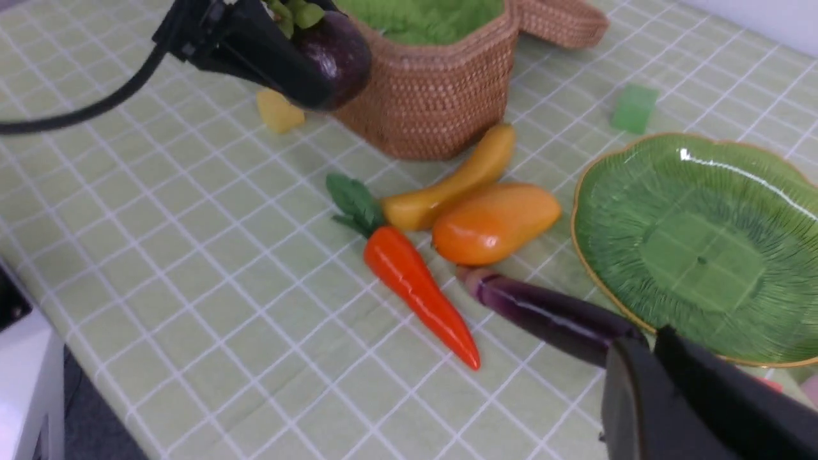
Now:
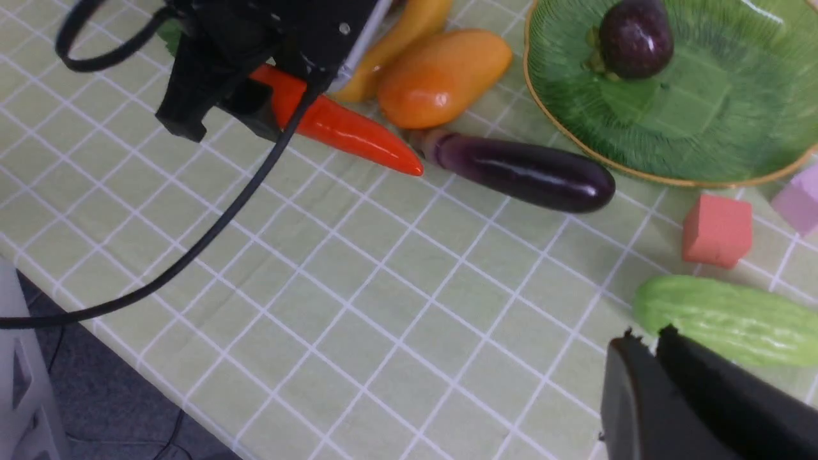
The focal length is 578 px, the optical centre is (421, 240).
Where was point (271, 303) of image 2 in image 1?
[300, 417]
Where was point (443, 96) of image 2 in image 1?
[494, 239]
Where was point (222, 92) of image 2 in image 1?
moved
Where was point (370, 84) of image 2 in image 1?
[427, 218]
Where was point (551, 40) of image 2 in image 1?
[597, 202]
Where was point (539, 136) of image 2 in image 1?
[577, 288]
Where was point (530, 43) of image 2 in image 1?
[578, 204]
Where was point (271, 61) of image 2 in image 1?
moved
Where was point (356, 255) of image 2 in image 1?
[389, 379]
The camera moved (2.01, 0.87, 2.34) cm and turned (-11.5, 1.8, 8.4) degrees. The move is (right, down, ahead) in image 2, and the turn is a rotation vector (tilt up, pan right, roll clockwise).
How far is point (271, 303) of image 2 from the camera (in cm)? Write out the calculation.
Match in image 1: (300, 417)
Lens distortion: small
With the camera's turn undone = (300, 417) rotated by (11.5, -1.8, -8.4) degrees = (304, 313)
Disparity in x = 304 − 271 = 33 px
Pixels from centre = 304 − 421 = -117 px
Depth = (focal length × move right − pixels from centre × move ahead) / disparity = (578 × 2.01 − (-117) × 2.34) / 33 = (1161.78 − (-273.78)) / 33 = 1435.56 / 33 = 43.5 cm
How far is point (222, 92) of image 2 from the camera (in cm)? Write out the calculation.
Match in image 1: it moved, so can't triangulate
Depth ≈ 31.2 cm
